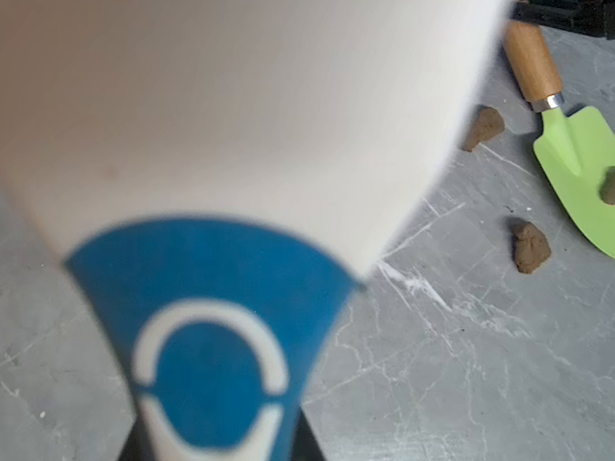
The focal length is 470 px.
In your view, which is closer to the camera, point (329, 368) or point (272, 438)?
point (272, 438)

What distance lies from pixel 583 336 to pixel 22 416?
0.322m

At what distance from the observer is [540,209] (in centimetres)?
33.8

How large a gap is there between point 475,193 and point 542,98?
0.079 m

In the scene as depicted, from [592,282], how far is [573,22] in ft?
0.498

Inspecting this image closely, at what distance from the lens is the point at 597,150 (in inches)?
14.00

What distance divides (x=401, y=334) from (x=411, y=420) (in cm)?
4.1

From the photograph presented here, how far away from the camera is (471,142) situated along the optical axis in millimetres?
325

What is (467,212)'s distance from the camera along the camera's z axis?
319mm

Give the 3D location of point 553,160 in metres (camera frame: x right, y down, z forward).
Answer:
(0.158, -0.046, 0.342)

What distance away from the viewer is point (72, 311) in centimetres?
23.5

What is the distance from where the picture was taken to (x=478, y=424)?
30.4 centimetres

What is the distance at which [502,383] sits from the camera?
0.313 meters

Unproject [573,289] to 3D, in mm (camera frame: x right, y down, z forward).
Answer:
(160, 31, 338)

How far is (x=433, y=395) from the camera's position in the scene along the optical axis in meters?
0.297

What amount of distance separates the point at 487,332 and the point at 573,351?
5.7cm

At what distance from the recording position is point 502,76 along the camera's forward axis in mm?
342

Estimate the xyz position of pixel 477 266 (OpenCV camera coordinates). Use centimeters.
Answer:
(9.9, 1.8, 31.7)

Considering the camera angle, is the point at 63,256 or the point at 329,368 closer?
the point at 63,256

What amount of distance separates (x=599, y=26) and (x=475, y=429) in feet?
0.731
